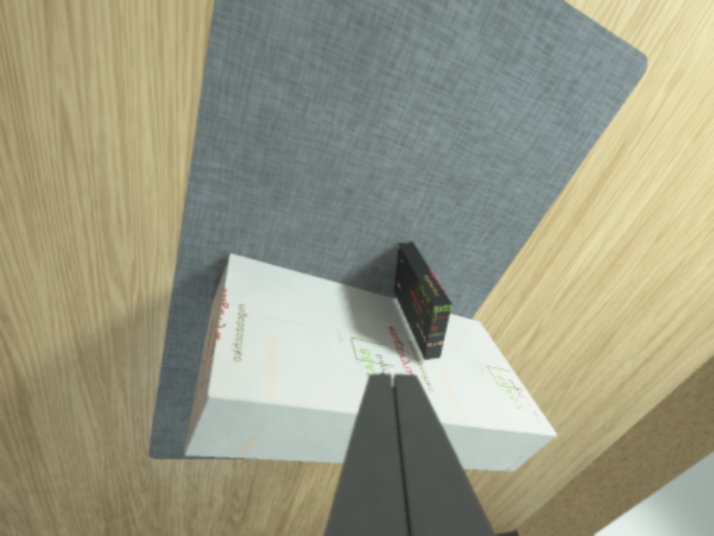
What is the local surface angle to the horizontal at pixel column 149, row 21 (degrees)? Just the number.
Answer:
0
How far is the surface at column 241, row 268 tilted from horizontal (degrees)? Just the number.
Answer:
90
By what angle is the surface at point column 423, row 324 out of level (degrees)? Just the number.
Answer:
89
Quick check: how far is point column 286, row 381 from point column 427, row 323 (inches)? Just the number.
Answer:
4.0
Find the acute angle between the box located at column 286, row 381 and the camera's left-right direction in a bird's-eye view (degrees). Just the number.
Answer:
27
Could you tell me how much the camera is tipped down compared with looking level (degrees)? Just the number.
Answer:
53
